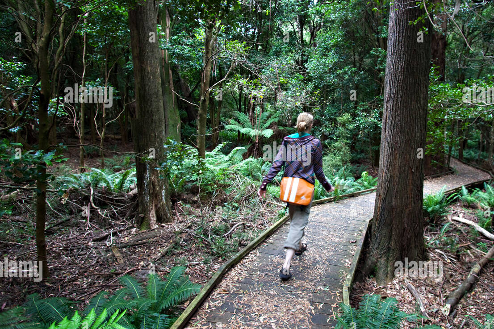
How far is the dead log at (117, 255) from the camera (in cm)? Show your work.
Edges: (113, 245), (123, 264)
True size ≈ 40.4 cm
Apparent size = √((123 - 113)² + (264 - 245)²) = 21 px
Focal length ≈ 270 px
Distance from the camera = focal length × true size / apparent size = 270 × 40.4 / 21 = 519.4 cm
